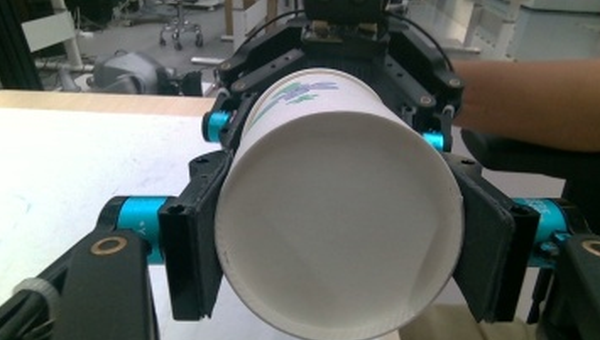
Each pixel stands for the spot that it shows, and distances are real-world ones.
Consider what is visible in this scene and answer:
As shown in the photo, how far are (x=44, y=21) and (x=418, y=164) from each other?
2.551 m

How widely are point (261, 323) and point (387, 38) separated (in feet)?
0.643

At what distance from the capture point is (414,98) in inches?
6.88

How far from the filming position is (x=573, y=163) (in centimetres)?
34.3

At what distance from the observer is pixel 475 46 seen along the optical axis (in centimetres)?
319.5

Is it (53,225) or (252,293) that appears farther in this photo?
(53,225)

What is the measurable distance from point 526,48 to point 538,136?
3661 mm

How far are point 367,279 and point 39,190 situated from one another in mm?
383

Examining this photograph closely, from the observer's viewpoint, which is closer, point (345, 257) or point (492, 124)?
point (345, 257)

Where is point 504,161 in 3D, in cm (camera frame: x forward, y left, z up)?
(34.0, -19.0, 0.8)

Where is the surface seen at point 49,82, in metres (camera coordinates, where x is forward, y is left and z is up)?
(2.147, 1.477, 0.519)

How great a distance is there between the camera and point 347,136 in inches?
2.98

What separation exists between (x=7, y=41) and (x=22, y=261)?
115.9 centimetres

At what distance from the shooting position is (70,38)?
7.374ft

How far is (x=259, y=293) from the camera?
0.277 ft

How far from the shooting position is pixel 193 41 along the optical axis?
126.45 inches

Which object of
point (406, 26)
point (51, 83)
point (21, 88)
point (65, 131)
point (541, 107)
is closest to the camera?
point (406, 26)

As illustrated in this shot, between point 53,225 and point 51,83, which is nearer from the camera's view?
point 53,225

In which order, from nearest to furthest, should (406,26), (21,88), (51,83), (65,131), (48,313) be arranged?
(48,313), (406,26), (65,131), (21,88), (51,83)

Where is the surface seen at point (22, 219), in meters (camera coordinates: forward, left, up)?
(0.318, 0.244, -0.043)

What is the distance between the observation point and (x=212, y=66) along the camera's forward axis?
2.654 metres

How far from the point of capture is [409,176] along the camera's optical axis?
0.258 feet

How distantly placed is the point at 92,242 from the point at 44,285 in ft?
0.033
